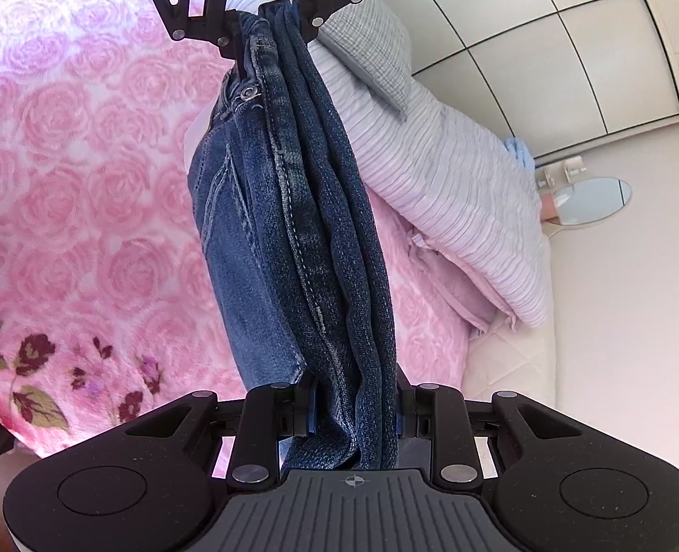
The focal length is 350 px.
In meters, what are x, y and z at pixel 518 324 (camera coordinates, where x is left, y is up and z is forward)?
(-0.592, -0.158, 1.063)

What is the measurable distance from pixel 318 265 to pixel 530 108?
226.8cm

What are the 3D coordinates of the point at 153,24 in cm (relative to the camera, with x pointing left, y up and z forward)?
(38.0, 51.2, 51.1)

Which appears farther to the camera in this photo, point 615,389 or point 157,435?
point 615,389

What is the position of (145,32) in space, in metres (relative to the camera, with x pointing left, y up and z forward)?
(0.380, 0.477, 0.492)

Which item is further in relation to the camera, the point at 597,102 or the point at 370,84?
the point at 597,102

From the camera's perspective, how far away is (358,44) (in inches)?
30.01

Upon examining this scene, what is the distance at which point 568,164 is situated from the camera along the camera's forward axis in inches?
69.23

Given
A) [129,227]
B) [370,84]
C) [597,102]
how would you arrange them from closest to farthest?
[129,227] < [370,84] < [597,102]

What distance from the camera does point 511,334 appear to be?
1.058 metres

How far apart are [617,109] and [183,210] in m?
2.363

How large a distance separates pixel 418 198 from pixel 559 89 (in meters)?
1.615

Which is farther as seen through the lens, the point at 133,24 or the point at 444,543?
the point at 133,24

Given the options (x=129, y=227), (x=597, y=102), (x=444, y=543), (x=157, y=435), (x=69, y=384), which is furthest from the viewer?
(x=597, y=102)

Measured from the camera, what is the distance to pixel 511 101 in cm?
177.6

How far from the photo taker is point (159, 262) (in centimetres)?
44.8

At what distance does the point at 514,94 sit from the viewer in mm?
1743

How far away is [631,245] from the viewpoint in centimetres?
124.0

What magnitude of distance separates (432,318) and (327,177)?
0.923 metres

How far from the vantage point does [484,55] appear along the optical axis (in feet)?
5.431

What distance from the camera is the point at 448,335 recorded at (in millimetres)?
1018

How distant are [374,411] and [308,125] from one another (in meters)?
0.089

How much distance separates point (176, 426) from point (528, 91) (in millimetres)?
2302
